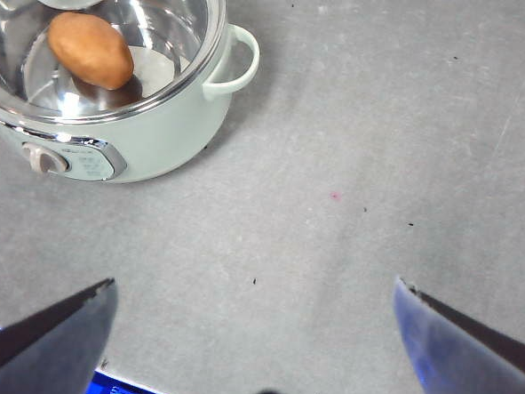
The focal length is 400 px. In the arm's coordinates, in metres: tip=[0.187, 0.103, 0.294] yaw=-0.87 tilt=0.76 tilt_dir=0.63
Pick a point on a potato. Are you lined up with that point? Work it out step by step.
Potato: pixel (89, 50)
Where the gripper would land if lowered straight down: (242, 345)
Gap right in the picture ≈ -0.152 m
Gap up in the picture ≈ 0.253 m
Picture right, in the arm's axes = (cos(yaw), sin(yaw)) = (cos(-0.87), sin(-0.87)) = (0.645, -0.764)
Picture up, in the arm's axes = (-sin(yaw), cos(yaw)) = (0.764, 0.645)
Move = gap right * picture right + gap up * picture up = -0.152 * (0.645, -0.764) + 0.253 * (0.764, 0.645) = (0.095, 0.279) m
Goal = tip + move = (0.187, 0.103) + (0.095, 0.279) = (0.282, 0.382) m
Distance to move = sqrt(0.095^2 + 0.279^2) = 0.295 m
Lined up (within 0.02 m)? 0.295 >= 0.02, so no
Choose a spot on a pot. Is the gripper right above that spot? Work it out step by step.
Pot: pixel (151, 133)
Where the gripper would land if lowered straight down: (242, 345)
Gap right in the picture ≈ -0.087 m
Gap up in the picture ≈ 0.169 m
Picture right, in the arm's axes = (cos(yaw), sin(yaw)) = (cos(-0.87), sin(-0.87)) = (0.645, -0.764)
Picture up, in the arm's axes = (-sin(yaw), cos(yaw)) = (0.764, 0.645)
Move = gap right * picture right + gap up * picture up = -0.087 * (0.645, -0.764) + 0.169 * (0.764, 0.645) = (0.073, 0.175) m
Goal = tip + move = (0.187, 0.103) + (0.073, 0.175) = (0.260, 0.278) m
Distance to move = sqrt(0.073^2 + 0.175^2) = 0.190 m
Lined up (within 0.02 m)? 0.190 >= 0.02, so no
